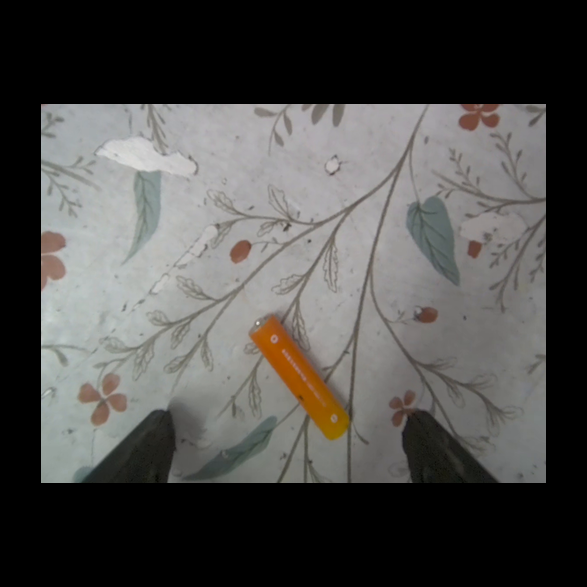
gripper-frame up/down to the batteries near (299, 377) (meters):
up by 0.013
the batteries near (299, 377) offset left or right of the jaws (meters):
right by 0.004
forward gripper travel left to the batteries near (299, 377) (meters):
0.007
